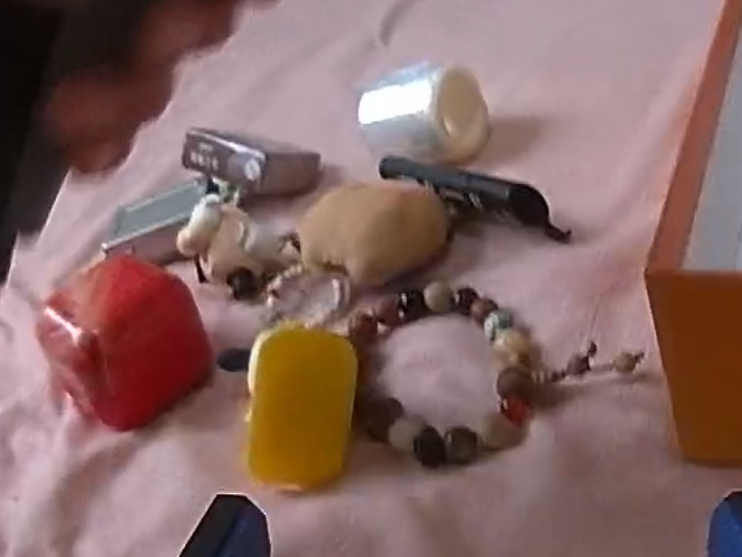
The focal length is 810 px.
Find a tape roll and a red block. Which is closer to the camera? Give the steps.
Tape roll: pixel (424, 111), depth ≈ 33.8 cm
Red block: pixel (124, 359), depth ≈ 26.0 cm
Comparison: 26.0 < 33.8
Closer to the camera: red block
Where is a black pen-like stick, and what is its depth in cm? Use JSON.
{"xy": [476, 189], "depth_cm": 29.9}
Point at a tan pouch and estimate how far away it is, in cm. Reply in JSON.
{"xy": [378, 228], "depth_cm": 28.7}
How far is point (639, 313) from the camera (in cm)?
25.8
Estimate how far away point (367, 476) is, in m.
0.233
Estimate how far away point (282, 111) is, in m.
0.456
